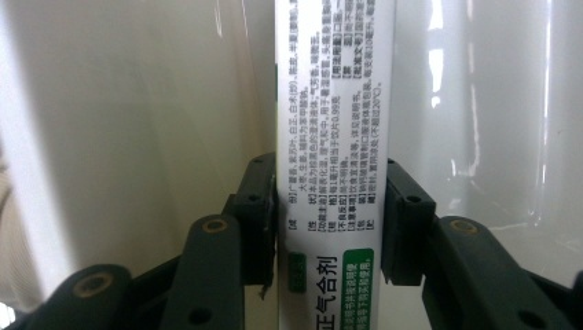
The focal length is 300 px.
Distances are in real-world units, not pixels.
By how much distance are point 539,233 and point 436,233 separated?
0.137 metres

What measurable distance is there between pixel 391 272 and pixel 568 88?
0.146 metres

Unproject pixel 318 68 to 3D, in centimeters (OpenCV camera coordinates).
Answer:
(0.7, -2.5, 7.6)

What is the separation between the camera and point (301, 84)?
3.03 inches

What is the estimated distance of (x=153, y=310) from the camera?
6.4 cm

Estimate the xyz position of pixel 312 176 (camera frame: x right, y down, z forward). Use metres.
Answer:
(0.006, 0.003, 0.081)

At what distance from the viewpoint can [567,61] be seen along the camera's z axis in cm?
14.6

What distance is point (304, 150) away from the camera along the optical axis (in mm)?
80

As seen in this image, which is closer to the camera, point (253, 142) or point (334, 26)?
point (334, 26)

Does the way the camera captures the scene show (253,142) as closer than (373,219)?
No

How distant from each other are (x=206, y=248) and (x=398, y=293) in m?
0.152

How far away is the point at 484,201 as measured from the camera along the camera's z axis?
0.536ft

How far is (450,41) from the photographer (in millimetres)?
150

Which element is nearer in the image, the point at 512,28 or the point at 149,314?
the point at 149,314

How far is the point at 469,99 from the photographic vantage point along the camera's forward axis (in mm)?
154

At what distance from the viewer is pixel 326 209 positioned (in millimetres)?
82

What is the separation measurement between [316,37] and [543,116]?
14.6cm

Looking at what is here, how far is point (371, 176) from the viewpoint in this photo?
0.081 meters

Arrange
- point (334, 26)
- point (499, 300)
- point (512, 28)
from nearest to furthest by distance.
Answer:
1. point (499, 300)
2. point (334, 26)
3. point (512, 28)

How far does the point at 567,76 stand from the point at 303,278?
0.546ft

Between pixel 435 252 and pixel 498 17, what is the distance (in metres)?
0.137

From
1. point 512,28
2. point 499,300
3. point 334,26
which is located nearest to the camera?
point 499,300

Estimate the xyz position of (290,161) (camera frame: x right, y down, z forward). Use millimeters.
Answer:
(0, -1, 81)

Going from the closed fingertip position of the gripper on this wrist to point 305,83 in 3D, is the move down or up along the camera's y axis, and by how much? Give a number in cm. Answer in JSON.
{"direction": "up", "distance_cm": 2.9}

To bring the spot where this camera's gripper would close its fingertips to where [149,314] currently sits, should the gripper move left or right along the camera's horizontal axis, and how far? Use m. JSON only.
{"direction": "left", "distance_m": 0.039}

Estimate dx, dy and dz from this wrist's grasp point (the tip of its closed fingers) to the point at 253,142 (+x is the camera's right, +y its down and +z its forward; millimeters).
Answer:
(-30, -22, 59)

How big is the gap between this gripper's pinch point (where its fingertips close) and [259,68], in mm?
83
